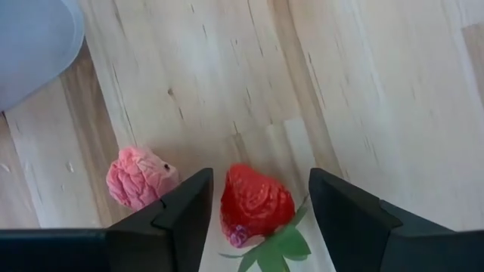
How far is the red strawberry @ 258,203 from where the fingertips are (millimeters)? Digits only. 18
